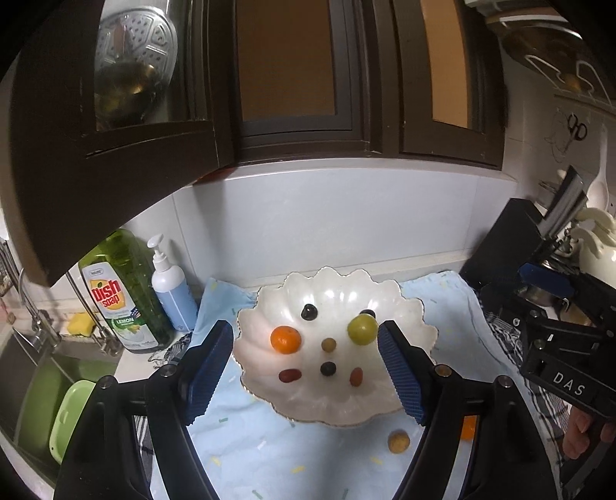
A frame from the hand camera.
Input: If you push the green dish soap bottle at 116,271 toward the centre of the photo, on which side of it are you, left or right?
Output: left
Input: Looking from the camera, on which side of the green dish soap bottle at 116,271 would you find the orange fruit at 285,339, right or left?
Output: right
